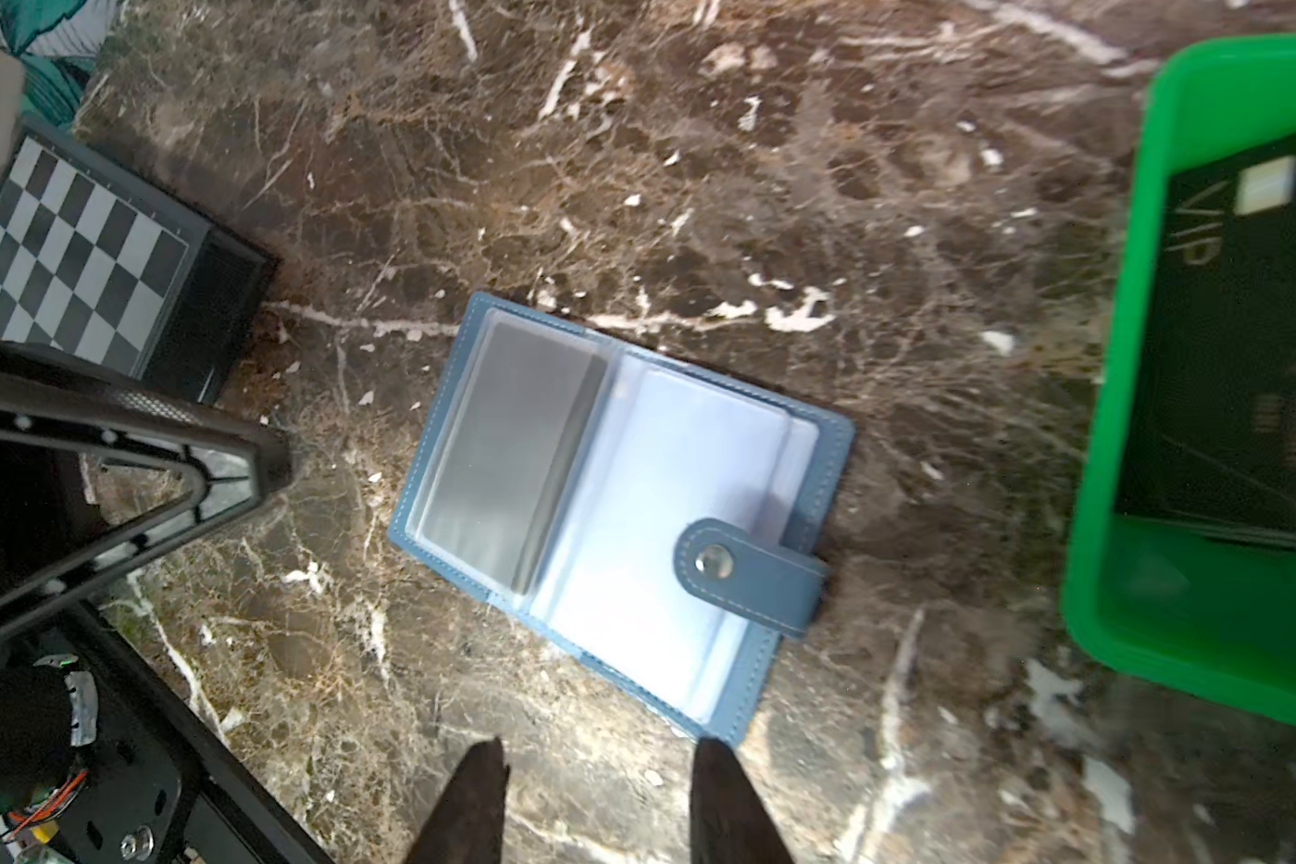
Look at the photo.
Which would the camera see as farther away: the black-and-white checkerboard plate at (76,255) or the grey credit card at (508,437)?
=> The black-and-white checkerboard plate.
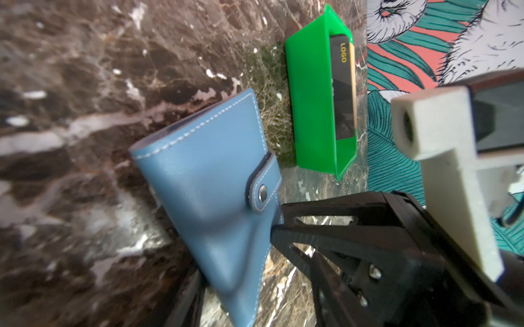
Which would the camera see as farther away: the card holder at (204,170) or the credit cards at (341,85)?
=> The credit cards.
